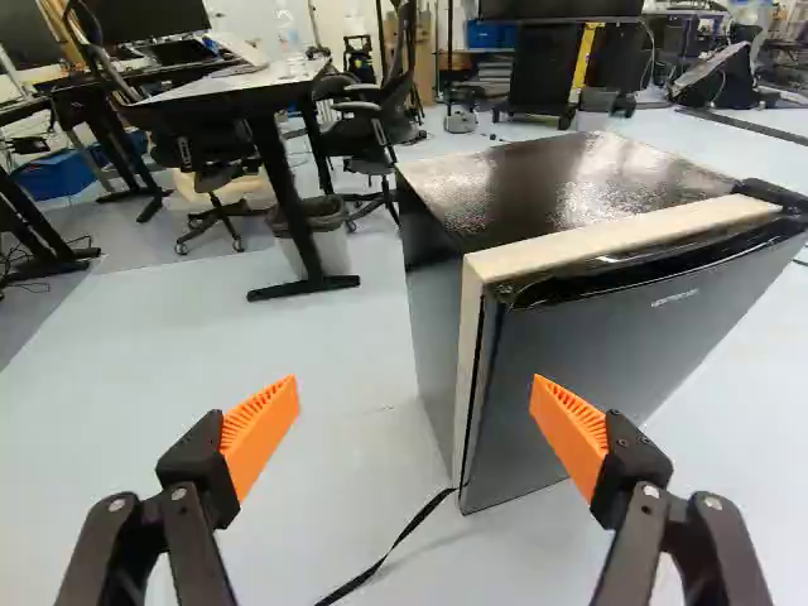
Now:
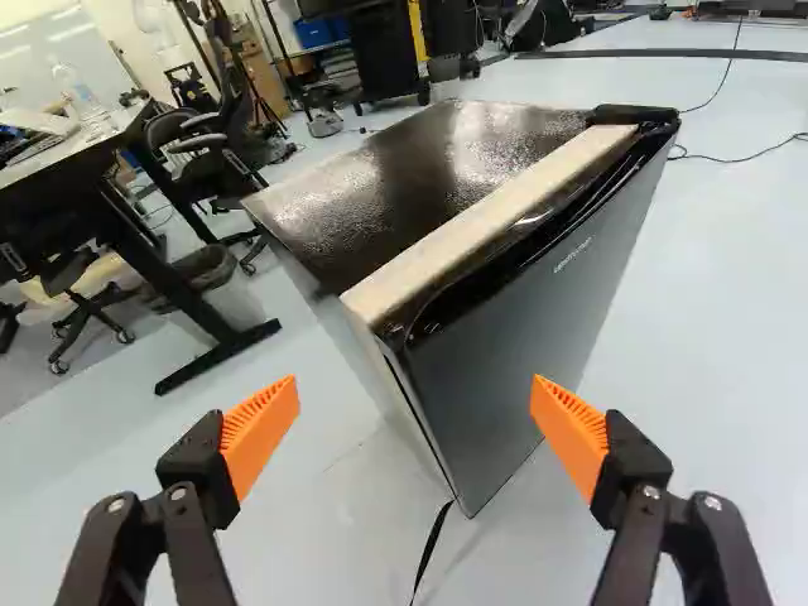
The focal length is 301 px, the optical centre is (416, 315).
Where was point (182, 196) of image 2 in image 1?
[323, 147]
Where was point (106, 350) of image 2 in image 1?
[221, 250]
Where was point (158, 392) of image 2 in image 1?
[249, 298]
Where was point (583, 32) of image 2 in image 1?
[762, 105]
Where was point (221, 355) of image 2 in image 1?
[307, 288]
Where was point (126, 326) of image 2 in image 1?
[243, 237]
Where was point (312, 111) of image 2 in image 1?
[453, 107]
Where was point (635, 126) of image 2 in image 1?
[779, 207]
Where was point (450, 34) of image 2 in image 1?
[615, 69]
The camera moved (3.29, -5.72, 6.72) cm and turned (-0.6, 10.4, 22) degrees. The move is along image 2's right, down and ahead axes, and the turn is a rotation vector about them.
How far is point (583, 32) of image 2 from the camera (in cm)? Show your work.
In image 1: (762, 105)
Lens distortion: too large to triangulate
Estimated depth ≈ 429.7 cm
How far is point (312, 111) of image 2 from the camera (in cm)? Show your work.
In image 1: (453, 107)
Lens distortion: small
Corrected for the turn = (453, 107) rotated by (0.6, -10.4, -22) degrees = (316, 110)
Parallax in x = 316 - 312 = 4 px, too small to triangulate
Estimated depth ≈ 409.4 cm
